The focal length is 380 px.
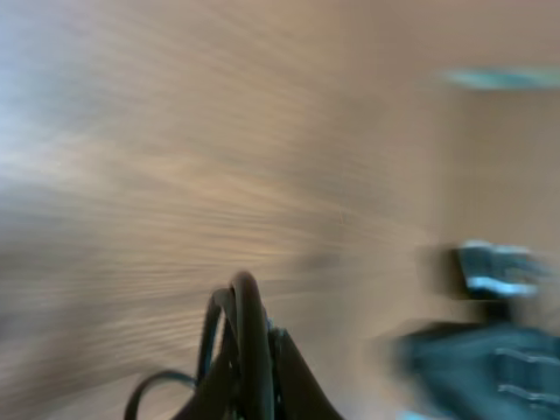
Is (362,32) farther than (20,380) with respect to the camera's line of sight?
Yes

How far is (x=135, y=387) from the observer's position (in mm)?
187

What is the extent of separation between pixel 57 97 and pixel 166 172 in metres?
0.060

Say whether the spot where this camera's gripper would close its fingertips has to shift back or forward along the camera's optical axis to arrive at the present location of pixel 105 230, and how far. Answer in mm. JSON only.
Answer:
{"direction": "forward", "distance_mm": 66}

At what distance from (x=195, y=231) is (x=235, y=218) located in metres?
0.036

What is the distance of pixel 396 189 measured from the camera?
1.761ft

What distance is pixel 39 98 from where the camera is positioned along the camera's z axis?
0.434 ft

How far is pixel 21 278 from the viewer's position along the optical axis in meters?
0.135

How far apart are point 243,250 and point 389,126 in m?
0.304

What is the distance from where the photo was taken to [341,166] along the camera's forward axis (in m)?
0.368

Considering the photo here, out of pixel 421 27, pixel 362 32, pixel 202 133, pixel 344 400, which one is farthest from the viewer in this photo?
pixel 421 27

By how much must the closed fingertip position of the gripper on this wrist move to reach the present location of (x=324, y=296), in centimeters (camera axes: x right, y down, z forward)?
(4.8, 5.2, 28.0)

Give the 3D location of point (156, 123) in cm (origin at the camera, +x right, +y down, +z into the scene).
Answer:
(-5.9, -4.1, 17.8)

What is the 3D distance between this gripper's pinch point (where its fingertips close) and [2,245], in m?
0.101

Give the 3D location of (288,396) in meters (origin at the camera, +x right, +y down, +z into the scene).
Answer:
(0.001, 0.030, 0.061)

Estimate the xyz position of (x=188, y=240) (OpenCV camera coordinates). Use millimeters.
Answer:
(-50, 17, 206)

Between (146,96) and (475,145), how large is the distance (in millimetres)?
939

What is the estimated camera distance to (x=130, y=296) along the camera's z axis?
0.582ft

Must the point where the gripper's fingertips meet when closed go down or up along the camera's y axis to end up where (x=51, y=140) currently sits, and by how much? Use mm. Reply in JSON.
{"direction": "up", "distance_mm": 60}

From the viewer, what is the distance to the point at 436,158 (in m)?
0.755

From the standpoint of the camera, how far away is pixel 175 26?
180mm

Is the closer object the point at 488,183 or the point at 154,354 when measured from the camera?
the point at 154,354

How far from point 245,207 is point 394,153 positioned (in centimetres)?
32.9

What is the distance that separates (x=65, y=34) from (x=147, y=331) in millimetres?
138

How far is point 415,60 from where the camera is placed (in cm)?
54.2

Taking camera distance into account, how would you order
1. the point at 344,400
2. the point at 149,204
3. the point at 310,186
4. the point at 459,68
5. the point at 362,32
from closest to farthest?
1. the point at 149,204
2. the point at 310,186
3. the point at 362,32
4. the point at 344,400
5. the point at 459,68

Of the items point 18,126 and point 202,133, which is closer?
point 18,126
